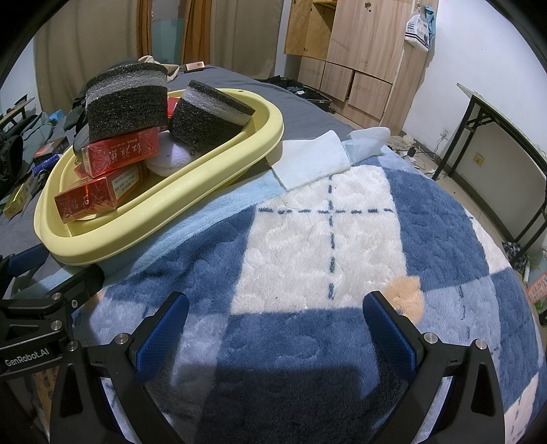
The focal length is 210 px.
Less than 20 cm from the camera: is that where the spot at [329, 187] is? Yep.
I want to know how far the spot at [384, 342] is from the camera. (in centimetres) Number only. 7
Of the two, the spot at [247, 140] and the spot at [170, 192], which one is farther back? spot at [247, 140]
